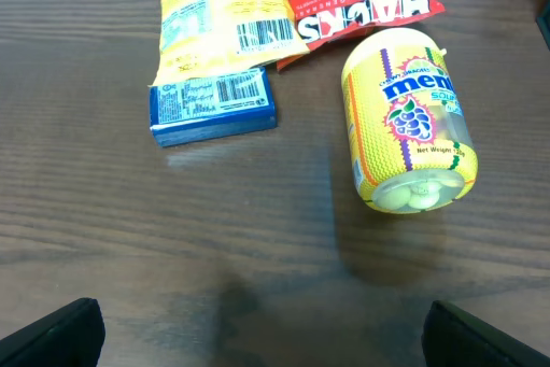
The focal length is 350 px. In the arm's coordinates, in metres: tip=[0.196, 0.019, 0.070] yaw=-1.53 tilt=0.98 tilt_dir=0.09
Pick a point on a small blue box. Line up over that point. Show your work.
Small blue box: pixel (212, 104)
Spot straight below the gripper: (270, 350)
Error right in the image ~ -0.035 m
Error up in the image ~ 0.136 m
Image right, in the arm's axes = (cos(yaw), sin(yaw)) = (cos(-1.53), sin(-1.53)) = (0.041, -0.999)
Image up, in the arm's axes = (-sin(yaw), cos(yaw)) = (0.999, 0.041)
Move = error right * image right + error up * image up = -0.035 * (0.041, -0.999) + 0.136 * (0.999, 0.041) = (0.134, 0.041) m
Target = tip + move = (0.196, 0.019) + (0.134, 0.041) = (0.330, 0.060) m
Length of the move = sqrt(0.134**2 + 0.041**2) = 0.140 m
Already lined up (within 0.02 m)? 0.140 >= 0.02, so no
